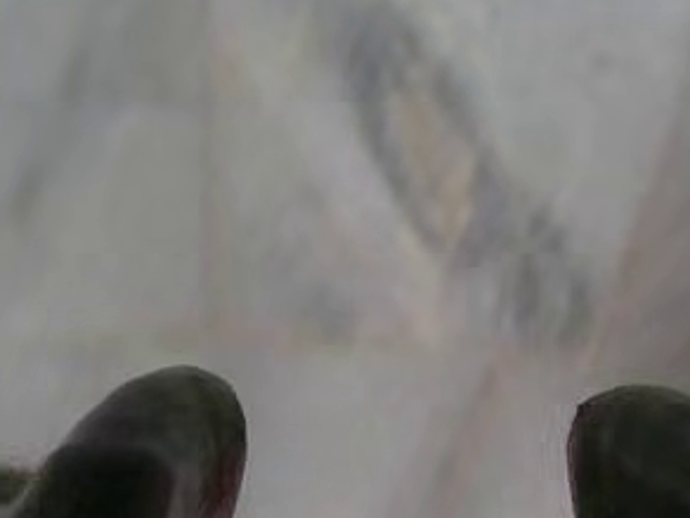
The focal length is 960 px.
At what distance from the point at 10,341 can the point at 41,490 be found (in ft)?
1.93

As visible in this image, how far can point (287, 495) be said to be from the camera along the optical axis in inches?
24.61

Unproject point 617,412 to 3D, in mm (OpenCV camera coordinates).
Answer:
(27, 15, 94)

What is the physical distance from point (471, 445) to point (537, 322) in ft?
0.31

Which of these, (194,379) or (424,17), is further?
(424,17)

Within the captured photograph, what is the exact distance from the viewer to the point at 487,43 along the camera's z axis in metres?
0.65

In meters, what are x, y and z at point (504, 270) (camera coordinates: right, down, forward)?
(0.106, 0.009, 0.639)

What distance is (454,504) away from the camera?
628mm

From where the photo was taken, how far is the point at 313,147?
0.64 metres

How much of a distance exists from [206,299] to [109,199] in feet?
0.30

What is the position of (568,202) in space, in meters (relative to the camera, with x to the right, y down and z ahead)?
(0.148, -0.036, 0.643)

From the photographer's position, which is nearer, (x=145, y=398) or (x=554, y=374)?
(x=145, y=398)

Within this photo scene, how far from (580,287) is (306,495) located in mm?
229

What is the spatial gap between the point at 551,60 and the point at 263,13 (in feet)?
0.63

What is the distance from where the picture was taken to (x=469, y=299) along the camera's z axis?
2.091 feet

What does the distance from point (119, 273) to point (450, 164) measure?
229 millimetres

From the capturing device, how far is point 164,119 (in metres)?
0.64

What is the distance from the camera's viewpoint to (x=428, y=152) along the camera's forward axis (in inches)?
25.31

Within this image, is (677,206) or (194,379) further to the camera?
(677,206)

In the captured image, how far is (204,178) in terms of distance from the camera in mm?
636

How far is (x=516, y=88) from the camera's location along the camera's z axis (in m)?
0.65
